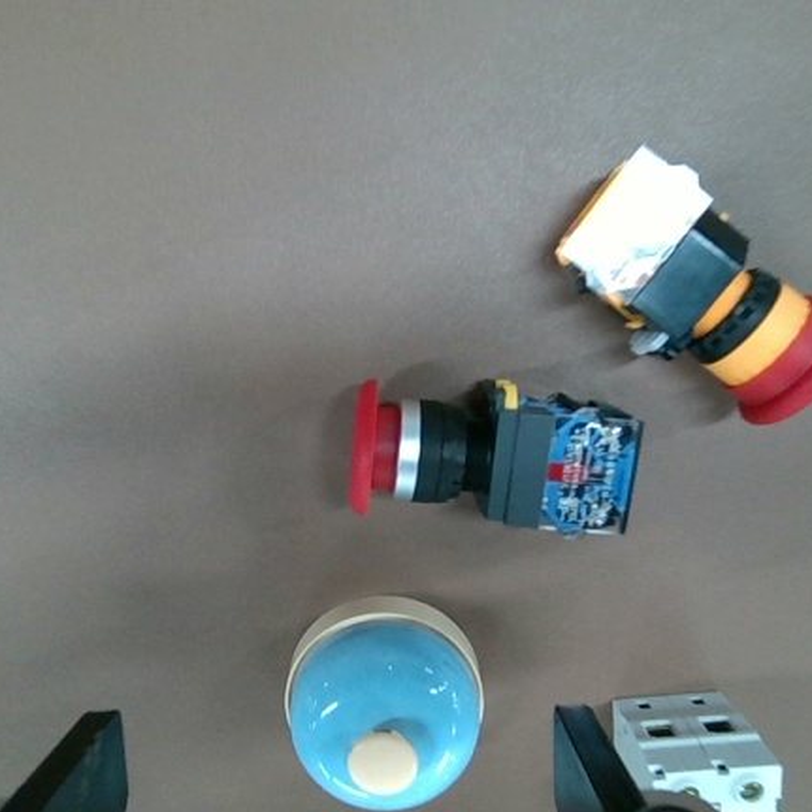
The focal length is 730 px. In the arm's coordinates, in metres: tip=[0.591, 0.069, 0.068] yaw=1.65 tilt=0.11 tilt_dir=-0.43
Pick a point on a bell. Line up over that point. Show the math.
Bell: pixel (385, 705)
Going straight down, the gripper lands at: (362, 593)
Offset right in the image ≈ 0.008 m
Offset up in the image ≈ -0.021 m
Image right, in the arm's axes = (cos(yaw), sin(yaw)) = (cos(1.65), sin(1.65)) = (-0.079, 0.997)
Image up, in the arm's axes = (-sin(yaw), cos(yaw)) = (-0.997, -0.079)
Move = offset right × image right + offset up × image up = 0.008 × (-0.079, 0.997) + (-0.021) × (-0.997, -0.079) = (0.020, 0.010) m
Target = tip + move = (0.591, 0.069) + (0.020, 0.010) = (0.611, 0.079) m
Distance to move = √(0.020² + 0.010²) = 0.022 m
Lined up before moving (within 0.02 m)? 0.022 ≥ 0.02, so no
